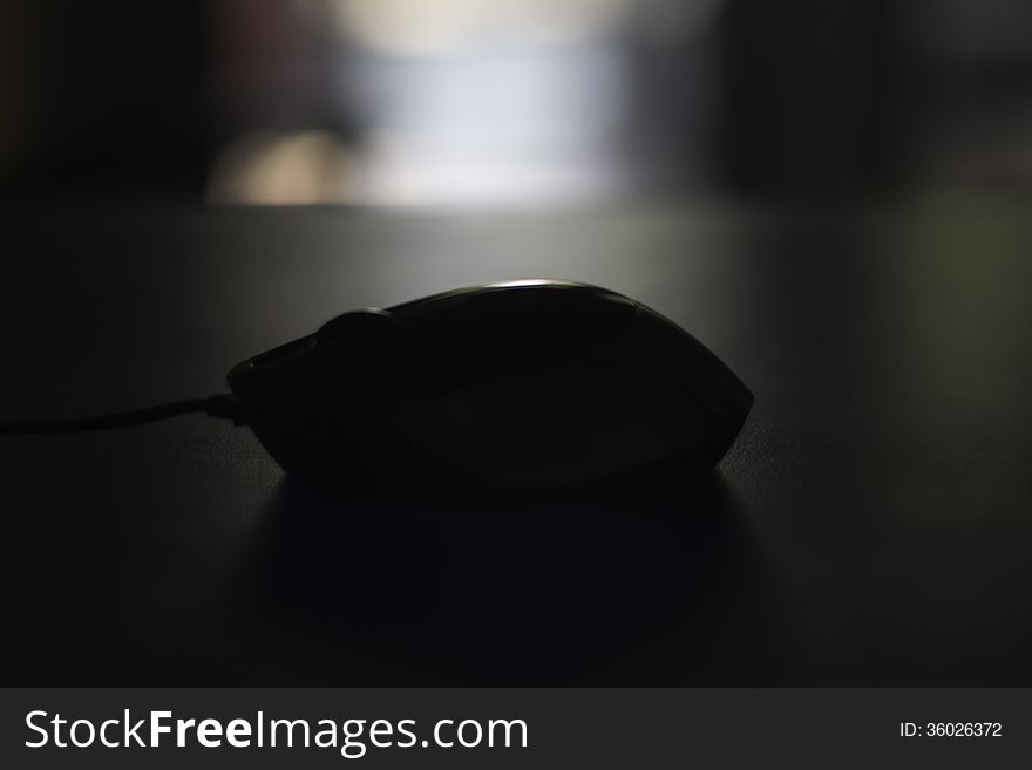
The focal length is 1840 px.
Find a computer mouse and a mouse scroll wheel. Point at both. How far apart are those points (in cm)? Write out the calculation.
Computer mouse: at (491, 393), depth ≈ 35.6 cm
Mouse scroll wheel: at (353, 325), depth ≈ 39.1 cm
Gap across the image ≈ 3.3 cm
Depth gap = 39.1 - 35.6 = 3.5 cm
Total distance = sqrt(gap across the image^2 + depth gap^2) = sqrt(3.3^2 + 3.5^2) = 4.8 cm
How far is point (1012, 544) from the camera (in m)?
0.341
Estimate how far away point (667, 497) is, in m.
0.369
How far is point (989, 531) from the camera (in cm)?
34.8
